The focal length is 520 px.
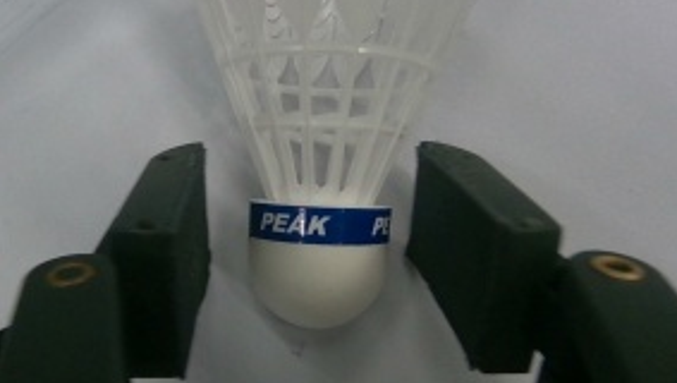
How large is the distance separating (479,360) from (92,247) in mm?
79

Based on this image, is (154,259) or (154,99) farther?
(154,99)

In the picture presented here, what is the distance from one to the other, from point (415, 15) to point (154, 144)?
0.216 ft

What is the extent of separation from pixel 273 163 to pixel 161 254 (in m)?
0.022

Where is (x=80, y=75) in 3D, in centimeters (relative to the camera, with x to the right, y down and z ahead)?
(-6.0, -2.7, 11.5)

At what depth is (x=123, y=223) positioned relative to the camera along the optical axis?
6.8cm

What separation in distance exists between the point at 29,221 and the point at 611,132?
12.9cm

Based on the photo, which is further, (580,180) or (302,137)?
(580,180)

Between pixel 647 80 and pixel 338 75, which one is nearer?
pixel 338 75

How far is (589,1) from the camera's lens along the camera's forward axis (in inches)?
5.07

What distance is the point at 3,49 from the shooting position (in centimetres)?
11.5

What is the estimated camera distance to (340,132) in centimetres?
7.7

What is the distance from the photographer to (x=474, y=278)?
0.078 meters

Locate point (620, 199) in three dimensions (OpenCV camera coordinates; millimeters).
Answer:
(59, 2, 118)

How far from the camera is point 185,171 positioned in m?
0.086

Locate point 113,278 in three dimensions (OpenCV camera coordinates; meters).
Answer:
(-0.029, 0.011, 0.064)

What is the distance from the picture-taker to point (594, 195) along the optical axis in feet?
0.387

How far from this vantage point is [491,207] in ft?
0.251

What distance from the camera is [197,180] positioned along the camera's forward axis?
0.087 metres

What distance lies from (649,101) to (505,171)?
3.7 cm

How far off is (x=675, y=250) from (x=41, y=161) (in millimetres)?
137
